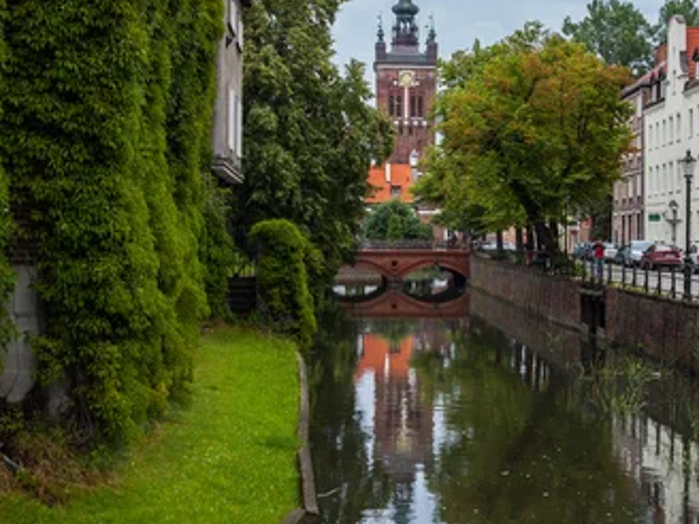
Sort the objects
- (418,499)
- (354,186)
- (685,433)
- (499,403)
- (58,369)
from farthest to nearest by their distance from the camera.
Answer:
(354,186), (499,403), (685,433), (418,499), (58,369)

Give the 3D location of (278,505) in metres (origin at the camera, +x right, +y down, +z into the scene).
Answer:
(-0.78, 2.69, 13.86)

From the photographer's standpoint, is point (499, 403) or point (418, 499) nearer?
point (418, 499)

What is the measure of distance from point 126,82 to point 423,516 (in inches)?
279

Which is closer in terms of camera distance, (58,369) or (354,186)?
(58,369)

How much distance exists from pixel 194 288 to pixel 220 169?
744cm

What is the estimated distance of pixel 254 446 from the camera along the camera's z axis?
1693cm

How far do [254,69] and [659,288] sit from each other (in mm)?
14449

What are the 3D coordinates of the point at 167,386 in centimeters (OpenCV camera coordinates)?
(-238, 163, 1649)

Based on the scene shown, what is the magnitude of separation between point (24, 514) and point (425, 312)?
55228mm

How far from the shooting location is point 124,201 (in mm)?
13927

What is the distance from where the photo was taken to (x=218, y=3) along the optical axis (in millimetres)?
22188

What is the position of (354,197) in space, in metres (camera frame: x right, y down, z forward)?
(0.20, -2.36, 45.18)

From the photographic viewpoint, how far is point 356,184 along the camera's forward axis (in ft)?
148

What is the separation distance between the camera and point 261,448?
16.9 meters

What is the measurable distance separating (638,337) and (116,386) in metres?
24.9

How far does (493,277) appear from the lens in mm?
69697

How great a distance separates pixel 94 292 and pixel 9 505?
8.88ft

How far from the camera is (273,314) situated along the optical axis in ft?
109

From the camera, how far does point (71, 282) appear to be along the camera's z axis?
13.7 meters

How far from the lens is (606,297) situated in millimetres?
41615

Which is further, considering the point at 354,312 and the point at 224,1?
the point at 354,312

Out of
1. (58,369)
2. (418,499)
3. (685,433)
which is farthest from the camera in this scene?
(685,433)
